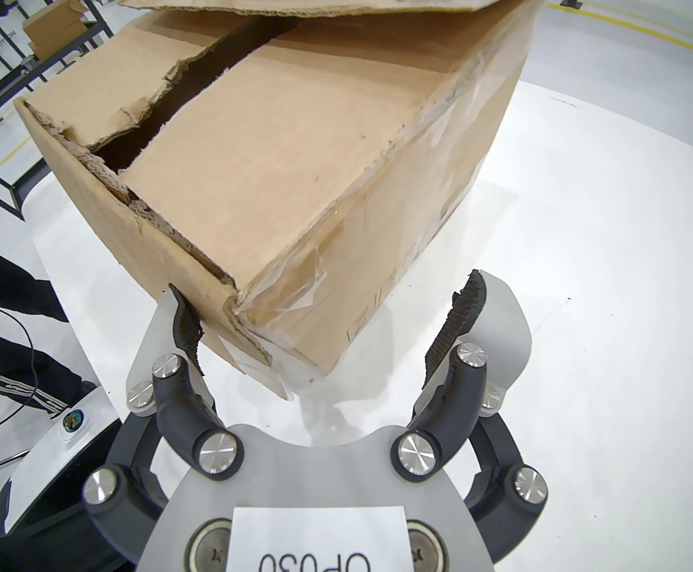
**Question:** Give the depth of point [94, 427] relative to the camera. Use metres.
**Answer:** 0.522

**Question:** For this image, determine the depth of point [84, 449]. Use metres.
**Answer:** 0.504

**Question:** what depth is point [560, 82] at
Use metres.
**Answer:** 1.187

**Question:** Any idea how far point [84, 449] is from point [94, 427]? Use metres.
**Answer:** 0.048

